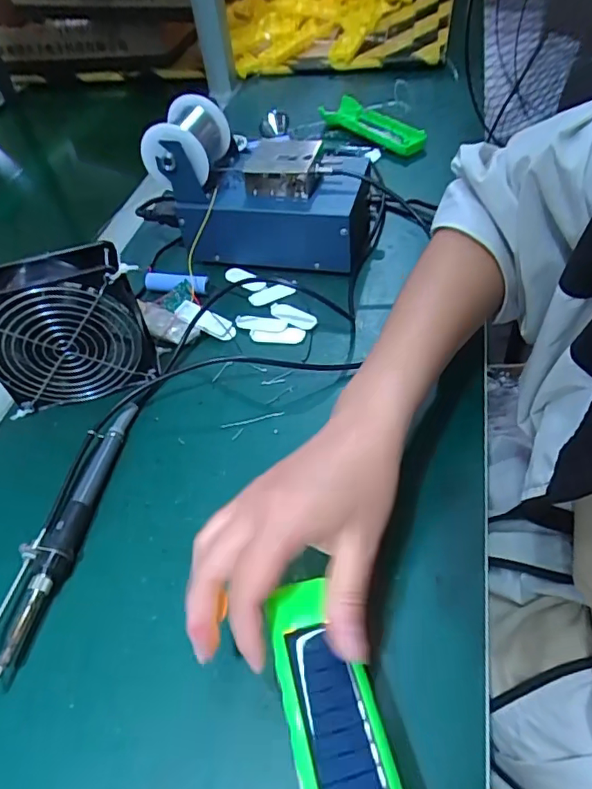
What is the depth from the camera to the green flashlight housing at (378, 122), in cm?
70.9
